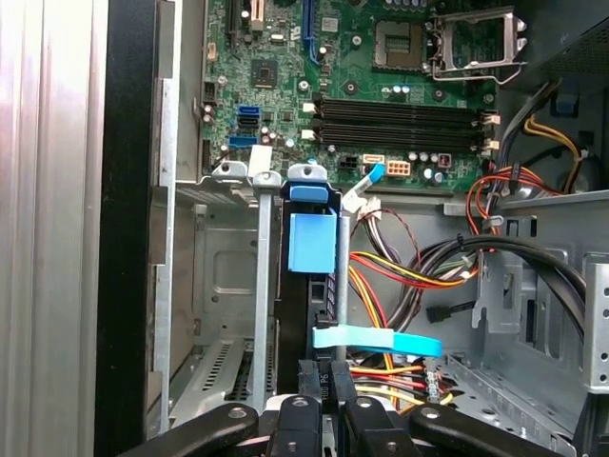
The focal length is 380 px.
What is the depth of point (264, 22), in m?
0.303
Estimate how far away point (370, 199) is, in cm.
31.8
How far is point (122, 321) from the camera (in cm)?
14.7
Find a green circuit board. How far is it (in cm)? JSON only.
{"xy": [265, 69], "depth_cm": 30.4}
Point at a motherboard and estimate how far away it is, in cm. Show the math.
Position in the image: (322, 81)
Endpoints: (203, 96), (494, 96)
Size in the image = 494 - 203 = 291 px
True size ≈ 24.3 cm
Distance = focal length * true size / size in the image = 380 * 24.3 / 291 = 31.7 cm
